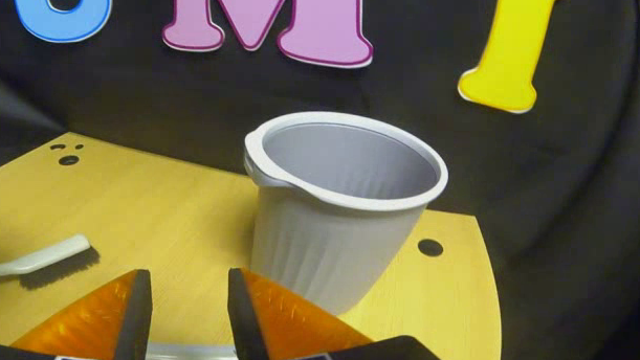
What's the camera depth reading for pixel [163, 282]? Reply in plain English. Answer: About 420 millimetres.
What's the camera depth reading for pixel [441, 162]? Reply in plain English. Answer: About 345 millimetres.
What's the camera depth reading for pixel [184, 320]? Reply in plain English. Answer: About 374 millimetres.
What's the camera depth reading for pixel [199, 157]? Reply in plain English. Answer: About 702 millimetres.
